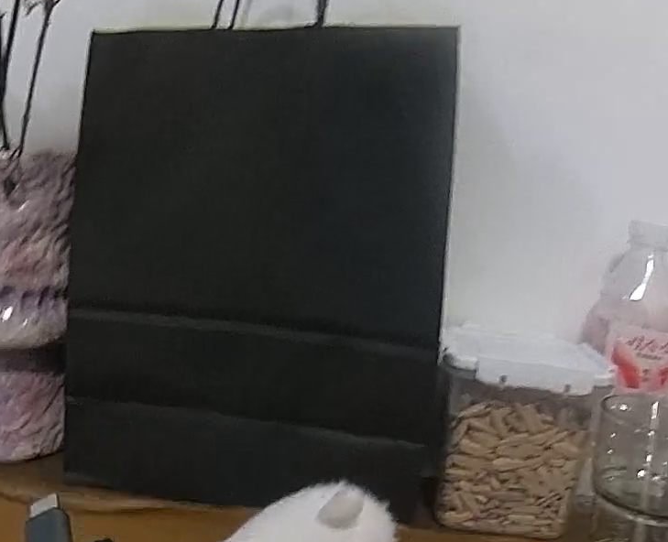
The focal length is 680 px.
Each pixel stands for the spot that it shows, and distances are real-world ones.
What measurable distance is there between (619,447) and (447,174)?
0.673 ft

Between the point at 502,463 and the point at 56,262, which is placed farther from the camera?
the point at 56,262

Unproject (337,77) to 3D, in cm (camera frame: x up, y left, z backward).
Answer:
(12.2, -0.5, -41.6)

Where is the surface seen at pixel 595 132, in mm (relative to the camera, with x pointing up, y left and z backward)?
(117, -205, -505)

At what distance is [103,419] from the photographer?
17.64 inches

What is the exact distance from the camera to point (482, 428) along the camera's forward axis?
426 millimetres

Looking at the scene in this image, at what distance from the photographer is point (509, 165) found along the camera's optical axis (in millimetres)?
516

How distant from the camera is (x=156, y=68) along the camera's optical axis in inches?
17.10

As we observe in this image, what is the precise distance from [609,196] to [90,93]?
388 mm

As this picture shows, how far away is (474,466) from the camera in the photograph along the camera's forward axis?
430 millimetres

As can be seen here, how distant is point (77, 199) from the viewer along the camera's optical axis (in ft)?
1.452

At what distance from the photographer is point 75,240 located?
17.48 inches

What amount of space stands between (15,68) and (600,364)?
50.1 cm

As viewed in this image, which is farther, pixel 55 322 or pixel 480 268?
pixel 480 268

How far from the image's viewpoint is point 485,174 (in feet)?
1.703

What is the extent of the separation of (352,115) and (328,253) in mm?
87

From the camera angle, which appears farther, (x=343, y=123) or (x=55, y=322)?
(x=55, y=322)

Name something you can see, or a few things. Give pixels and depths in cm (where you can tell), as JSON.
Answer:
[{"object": "white-and-yellow plush toy", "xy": [323, 525], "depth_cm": 23.3}, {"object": "glass", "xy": [639, 497]}, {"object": "seed jar", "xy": [515, 451], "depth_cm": 42.4}]
